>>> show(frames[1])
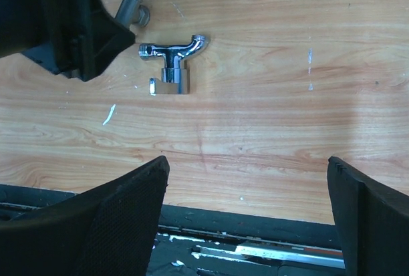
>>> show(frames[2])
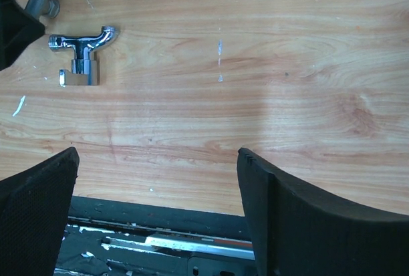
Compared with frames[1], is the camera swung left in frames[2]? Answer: no
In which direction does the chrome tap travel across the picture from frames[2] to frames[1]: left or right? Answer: right
